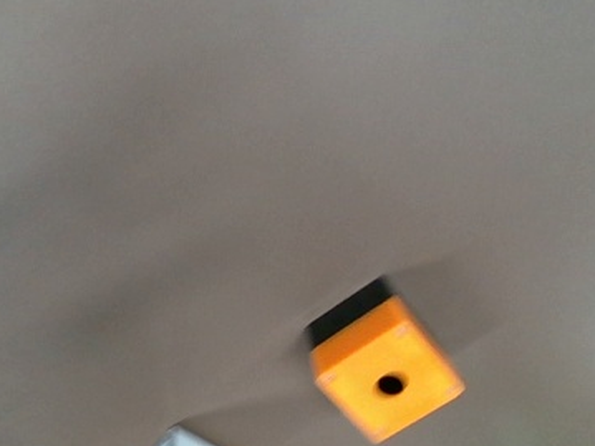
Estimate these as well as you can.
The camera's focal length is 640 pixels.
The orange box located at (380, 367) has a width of 0.078 metres.
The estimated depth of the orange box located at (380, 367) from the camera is 0.431 metres.
